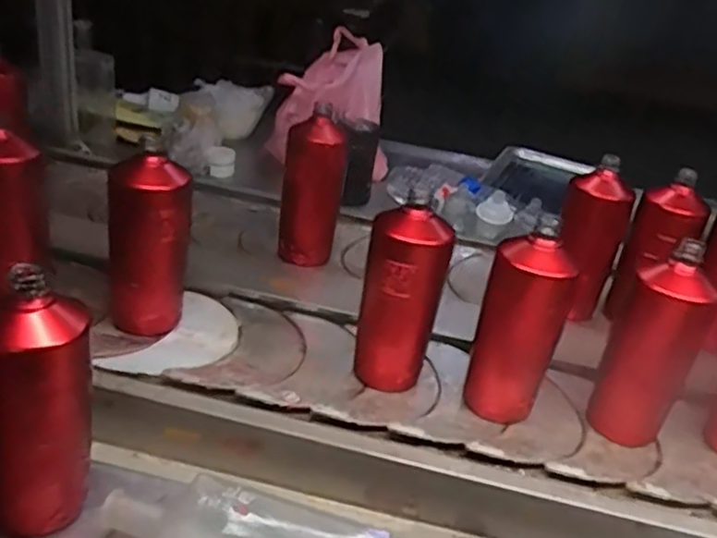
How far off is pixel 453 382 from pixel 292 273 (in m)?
0.304

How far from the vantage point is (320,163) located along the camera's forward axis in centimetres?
91.2

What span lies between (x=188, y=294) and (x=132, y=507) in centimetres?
29.8

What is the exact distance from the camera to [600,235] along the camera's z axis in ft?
2.877

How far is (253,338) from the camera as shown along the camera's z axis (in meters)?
0.772

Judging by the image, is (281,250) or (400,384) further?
(281,250)

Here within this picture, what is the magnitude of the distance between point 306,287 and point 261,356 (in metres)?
0.240

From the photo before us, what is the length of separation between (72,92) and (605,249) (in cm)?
101.2

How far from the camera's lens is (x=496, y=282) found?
0.668m

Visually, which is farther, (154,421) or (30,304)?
(154,421)

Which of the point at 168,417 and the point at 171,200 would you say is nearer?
the point at 168,417

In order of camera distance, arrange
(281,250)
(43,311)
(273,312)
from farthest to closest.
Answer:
1. (281,250)
2. (273,312)
3. (43,311)

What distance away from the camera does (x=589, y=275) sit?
2.921 feet

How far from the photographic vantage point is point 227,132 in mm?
1372

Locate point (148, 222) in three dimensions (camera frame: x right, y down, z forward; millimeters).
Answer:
(-202, -45, 670)

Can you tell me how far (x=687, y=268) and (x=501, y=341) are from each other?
7.23 inches

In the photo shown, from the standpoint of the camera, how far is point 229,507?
52.0 cm

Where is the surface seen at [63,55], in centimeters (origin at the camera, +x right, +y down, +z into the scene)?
(-54.9, -39.8, 129.4)

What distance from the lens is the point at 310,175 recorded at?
2.997 ft

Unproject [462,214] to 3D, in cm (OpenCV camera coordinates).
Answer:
(16.7, -8.7, 111.7)

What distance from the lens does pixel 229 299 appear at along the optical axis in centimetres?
81.6

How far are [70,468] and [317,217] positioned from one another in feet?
1.673

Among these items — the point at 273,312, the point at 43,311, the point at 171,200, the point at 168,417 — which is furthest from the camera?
the point at 273,312
